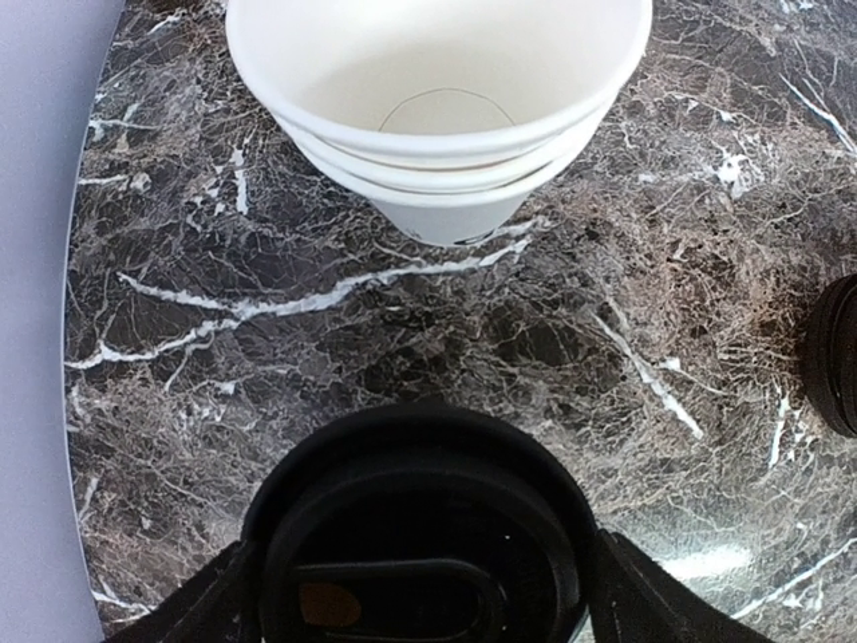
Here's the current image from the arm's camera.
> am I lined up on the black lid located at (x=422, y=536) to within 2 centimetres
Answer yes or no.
Yes.
